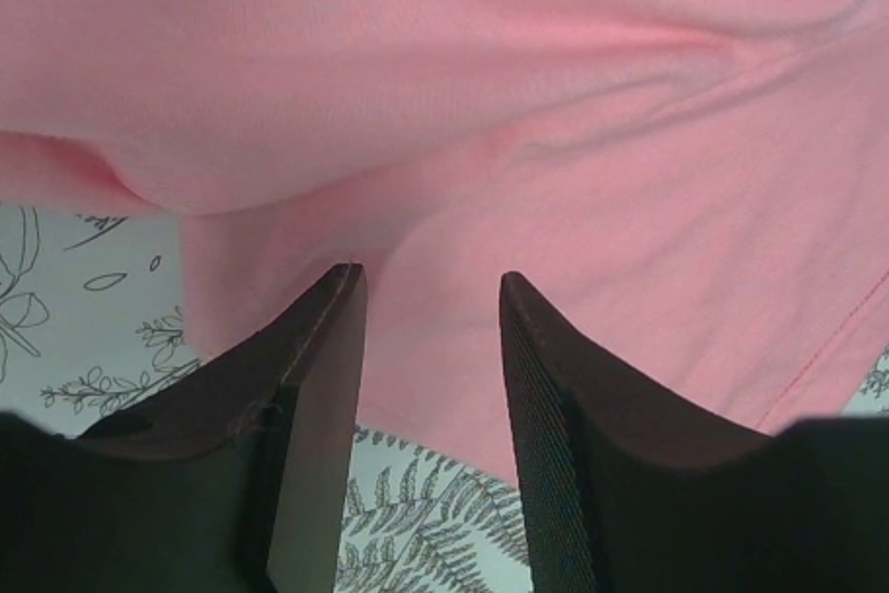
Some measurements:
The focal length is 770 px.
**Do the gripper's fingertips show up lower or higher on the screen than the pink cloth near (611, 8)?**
The gripper's fingertips are lower in the photo.

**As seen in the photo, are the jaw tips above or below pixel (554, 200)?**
In the photo, the jaw tips are below pixel (554, 200).

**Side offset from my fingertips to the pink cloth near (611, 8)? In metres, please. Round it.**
For the pink cloth near (611, 8): 0.04 m to the right.

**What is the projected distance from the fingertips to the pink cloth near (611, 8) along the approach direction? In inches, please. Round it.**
Estimated 2 in.

